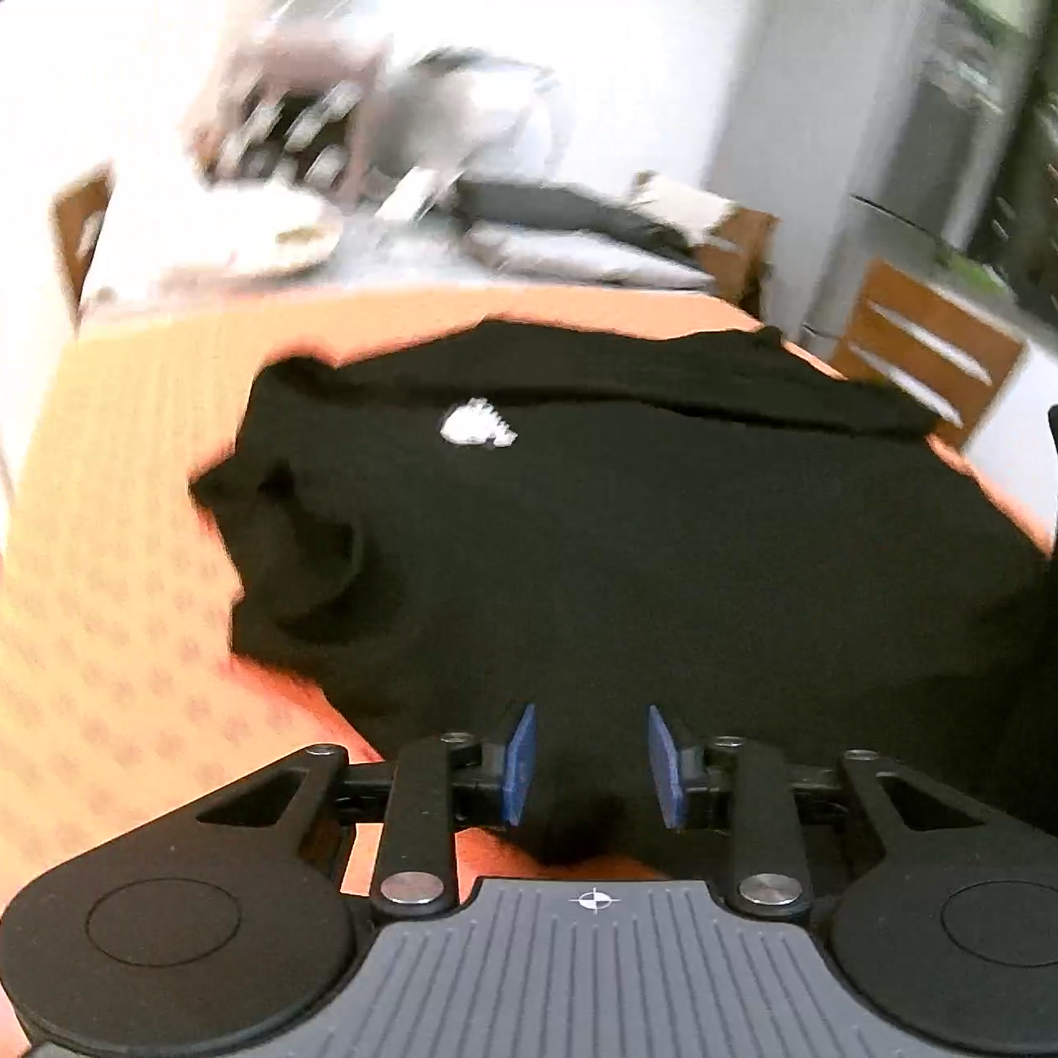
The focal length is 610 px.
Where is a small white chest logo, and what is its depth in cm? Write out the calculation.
Location: (473, 424)
Edge pixels: (444, 420), (506, 423)
Apparent size = √((506 - 444)² + (423 - 420)²) = 62 px
Physical size ≈ 4.0 cm
Depth = focal length · physical size / apparent size = 610 · 4.0 / 62 = 39.4 cm
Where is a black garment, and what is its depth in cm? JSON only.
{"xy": [541, 207], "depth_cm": 74.5}
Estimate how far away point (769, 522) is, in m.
0.35
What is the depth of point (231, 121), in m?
0.66
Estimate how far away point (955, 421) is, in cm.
110.2
